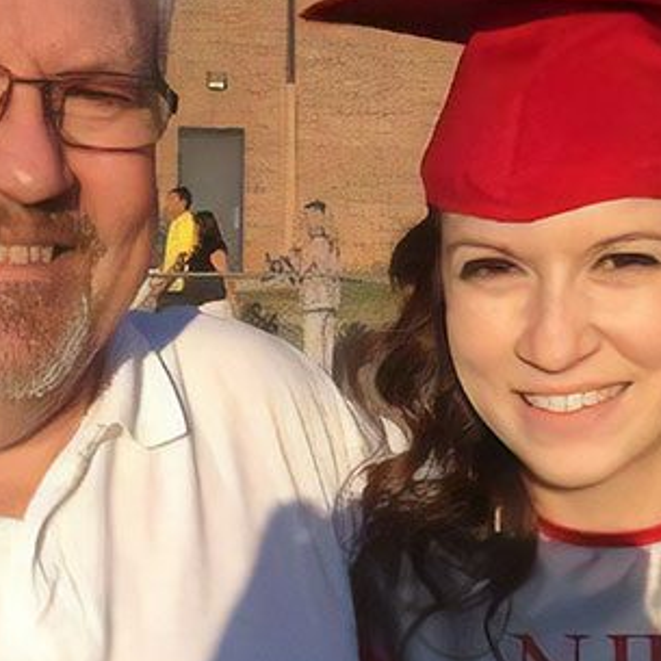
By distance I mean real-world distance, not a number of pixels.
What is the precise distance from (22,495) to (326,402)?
0.63 metres

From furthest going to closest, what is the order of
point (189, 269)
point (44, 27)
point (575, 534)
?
point (189, 269)
point (575, 534)
point (44, 27)

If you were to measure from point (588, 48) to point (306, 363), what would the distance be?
65 centimetres

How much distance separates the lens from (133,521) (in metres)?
2.04

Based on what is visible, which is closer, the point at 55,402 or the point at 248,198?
the point at 55,402

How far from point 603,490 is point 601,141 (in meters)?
0.49

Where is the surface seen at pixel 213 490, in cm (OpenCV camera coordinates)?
(-16, 21, 216)

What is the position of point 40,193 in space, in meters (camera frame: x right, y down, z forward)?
(-0.35, -0.16, 1.95)

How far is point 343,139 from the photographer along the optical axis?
2389 cm

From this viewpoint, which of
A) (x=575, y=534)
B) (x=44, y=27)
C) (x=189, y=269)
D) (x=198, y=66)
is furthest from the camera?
(x=198, y=66)

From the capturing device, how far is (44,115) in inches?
77.2

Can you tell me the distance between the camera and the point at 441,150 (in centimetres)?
244

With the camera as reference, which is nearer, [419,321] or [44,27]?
[44,27]

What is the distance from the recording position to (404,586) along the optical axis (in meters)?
2.30

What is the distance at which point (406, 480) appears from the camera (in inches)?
95.3

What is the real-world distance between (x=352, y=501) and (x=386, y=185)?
21.8 metres

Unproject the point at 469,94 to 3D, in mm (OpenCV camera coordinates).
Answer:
(207, -353, 2448)

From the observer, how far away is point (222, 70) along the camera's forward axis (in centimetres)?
2306

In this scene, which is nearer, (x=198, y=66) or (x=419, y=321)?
(x=419, y=321)

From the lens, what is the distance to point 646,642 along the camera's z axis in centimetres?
221

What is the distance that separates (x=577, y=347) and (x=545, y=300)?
82 mm

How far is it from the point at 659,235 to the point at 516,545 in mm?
480

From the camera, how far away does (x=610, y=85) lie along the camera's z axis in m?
2.31
